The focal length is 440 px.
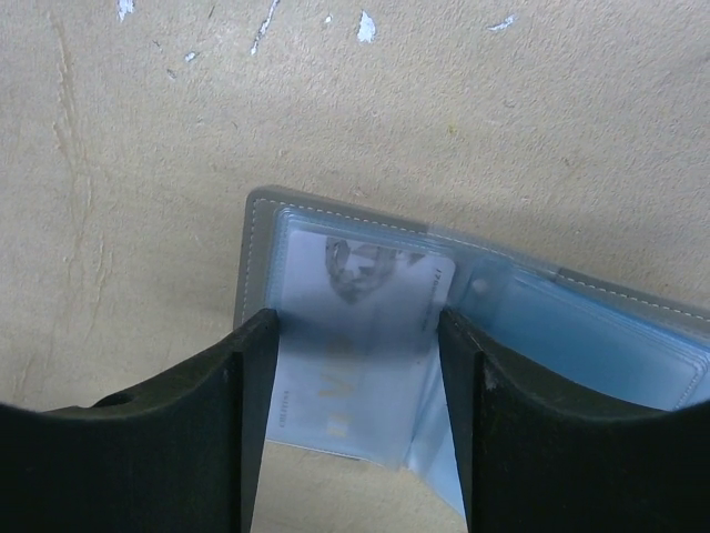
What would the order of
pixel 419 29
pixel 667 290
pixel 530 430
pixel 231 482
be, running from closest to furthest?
pixel 530 430 < pixel 231 482 < pixel 419 29 < pixel 667 290

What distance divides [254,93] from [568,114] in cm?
9.2

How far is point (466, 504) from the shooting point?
11.1 centimetres

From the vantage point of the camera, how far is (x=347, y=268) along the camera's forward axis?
140 millimetres

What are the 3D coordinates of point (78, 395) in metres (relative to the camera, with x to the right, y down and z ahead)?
(-0.128, 0.055, 0.193)

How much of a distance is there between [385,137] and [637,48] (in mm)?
71

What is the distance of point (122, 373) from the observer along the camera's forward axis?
184mm

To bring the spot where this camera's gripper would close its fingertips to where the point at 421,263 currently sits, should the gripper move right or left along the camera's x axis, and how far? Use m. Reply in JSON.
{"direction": "right", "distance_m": 0.020}

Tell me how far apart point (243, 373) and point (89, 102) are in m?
0.105

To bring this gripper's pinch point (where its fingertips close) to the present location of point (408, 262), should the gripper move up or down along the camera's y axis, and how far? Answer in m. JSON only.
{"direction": "up", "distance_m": 0.019}

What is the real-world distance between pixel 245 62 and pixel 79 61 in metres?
0.054

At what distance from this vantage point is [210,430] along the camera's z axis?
8.1 centimetres

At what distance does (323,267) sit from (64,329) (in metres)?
0.119

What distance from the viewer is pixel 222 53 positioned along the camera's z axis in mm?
128

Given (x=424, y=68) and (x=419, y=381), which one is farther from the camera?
(x=419, y=381)

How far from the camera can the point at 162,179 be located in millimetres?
146

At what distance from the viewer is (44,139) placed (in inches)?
5.73

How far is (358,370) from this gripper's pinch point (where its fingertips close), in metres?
0.019

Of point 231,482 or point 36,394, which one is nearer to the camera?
point 231,482

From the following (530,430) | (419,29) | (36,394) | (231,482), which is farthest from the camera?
(36,394)

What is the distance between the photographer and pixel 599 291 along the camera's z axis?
0.465 ft

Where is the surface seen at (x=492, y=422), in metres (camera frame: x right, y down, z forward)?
(0.027, 0.031, 0.089)

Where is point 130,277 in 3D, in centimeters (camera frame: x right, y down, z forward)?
(-8.8, 0.2, 16.4)

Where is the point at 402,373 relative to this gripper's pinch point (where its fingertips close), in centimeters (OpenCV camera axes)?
(1.5, 2.0, 0.3)

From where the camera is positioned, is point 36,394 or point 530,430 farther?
point 36,394

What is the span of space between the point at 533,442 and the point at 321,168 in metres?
0.100

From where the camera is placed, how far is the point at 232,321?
0.166 m
